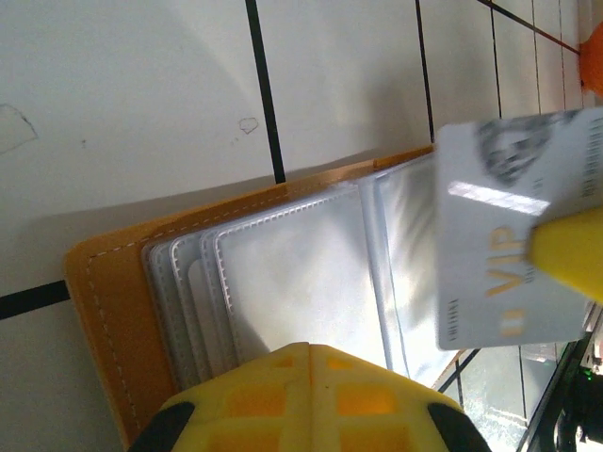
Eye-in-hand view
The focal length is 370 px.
lateral move to align with the white credit card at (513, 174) (cm; use signs: + is right): 6.8
the white credit card up/down offset (gripper frame) (cm; count down as positive): -3.4
gripper approach distance the white credit card (cm): 4.7
